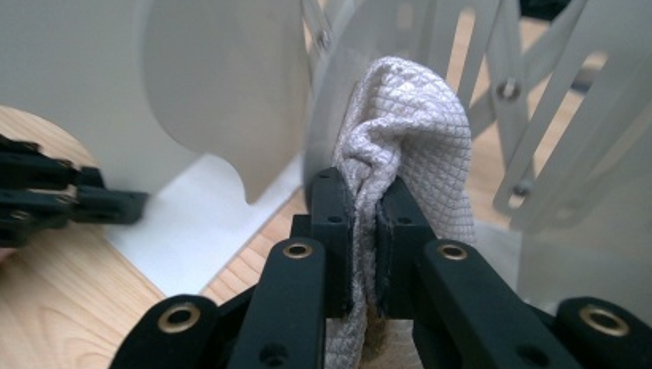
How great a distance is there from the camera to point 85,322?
0.650 feet

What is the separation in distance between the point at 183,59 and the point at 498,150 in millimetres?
217

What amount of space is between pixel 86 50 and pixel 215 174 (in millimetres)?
111

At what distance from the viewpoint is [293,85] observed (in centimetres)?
20.8

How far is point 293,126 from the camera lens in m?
0.234

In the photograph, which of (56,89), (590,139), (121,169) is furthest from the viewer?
(121,169)

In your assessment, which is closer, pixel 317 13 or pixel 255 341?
pixel 255 341

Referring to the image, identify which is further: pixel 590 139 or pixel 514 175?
pixel 514 175

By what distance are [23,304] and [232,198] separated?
138mm

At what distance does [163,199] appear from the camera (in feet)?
0.822

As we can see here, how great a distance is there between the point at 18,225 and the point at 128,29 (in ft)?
0.388

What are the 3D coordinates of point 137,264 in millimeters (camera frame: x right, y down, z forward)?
(-120, 51, 219)

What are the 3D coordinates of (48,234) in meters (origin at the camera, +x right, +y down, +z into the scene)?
(-0.193, 0.035, 0.239)

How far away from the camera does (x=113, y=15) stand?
0.594ft

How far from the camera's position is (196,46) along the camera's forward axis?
5.32 inches

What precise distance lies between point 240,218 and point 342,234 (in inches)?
6.60

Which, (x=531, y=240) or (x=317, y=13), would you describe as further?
(x=531, y=240)

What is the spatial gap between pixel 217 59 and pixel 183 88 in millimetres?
21

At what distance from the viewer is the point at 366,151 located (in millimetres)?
96

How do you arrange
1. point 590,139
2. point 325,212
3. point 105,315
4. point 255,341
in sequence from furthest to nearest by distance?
point 105,315, point 590,139, point 325,212, point 255,341

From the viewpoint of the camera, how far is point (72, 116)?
18.8 cm

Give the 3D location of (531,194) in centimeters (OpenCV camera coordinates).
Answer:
(11.1, 0.6, 18.5)

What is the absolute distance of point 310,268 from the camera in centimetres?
6.6
